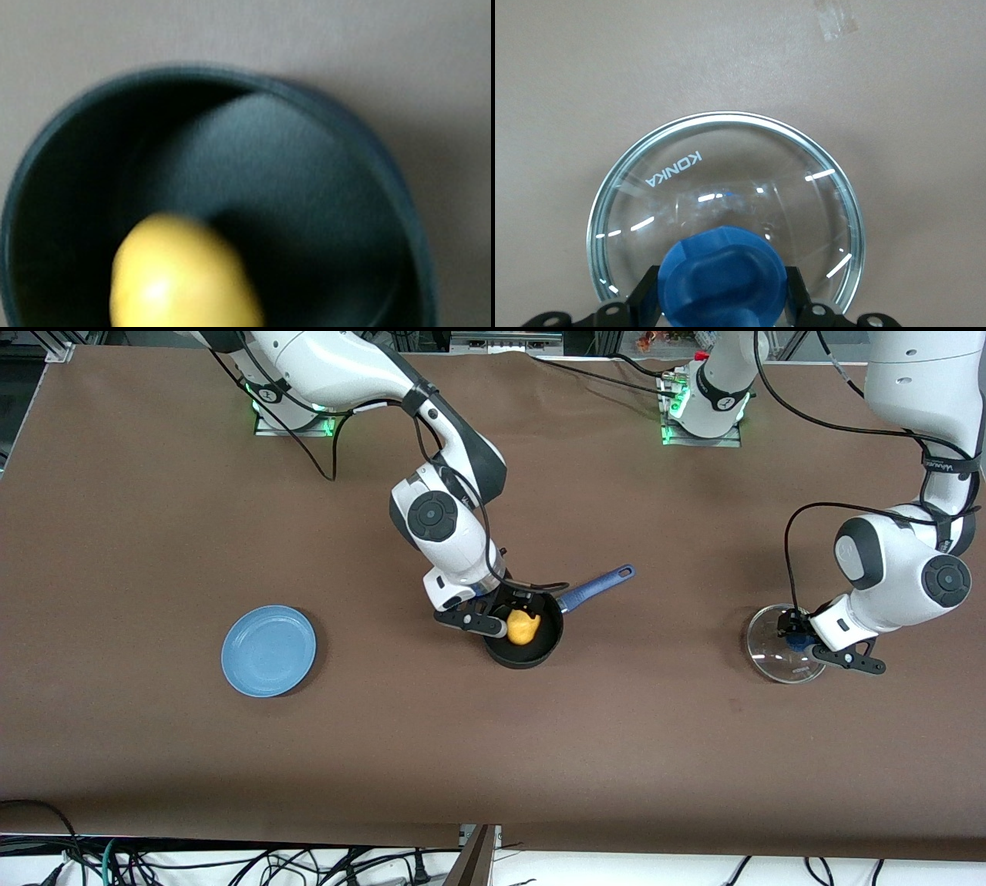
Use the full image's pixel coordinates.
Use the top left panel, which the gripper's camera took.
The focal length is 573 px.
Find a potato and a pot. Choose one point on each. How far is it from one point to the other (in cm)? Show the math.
Potato: pixel (189, 309), depth ≈ 23.6 cm
Pot: pixel (24, 230), depth ≈ 25.5 cm
Offset across the image ≈ 8.1 cm
Depth offset = 25.5 − 23.6 = 1.9 cm
Straight-line distance = √(offset across the image² + depth offset²) = √(8.1² + 1.9²) = 8.3 cm
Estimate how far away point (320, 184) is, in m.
0.272
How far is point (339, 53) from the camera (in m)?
0.263
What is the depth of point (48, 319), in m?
0.264
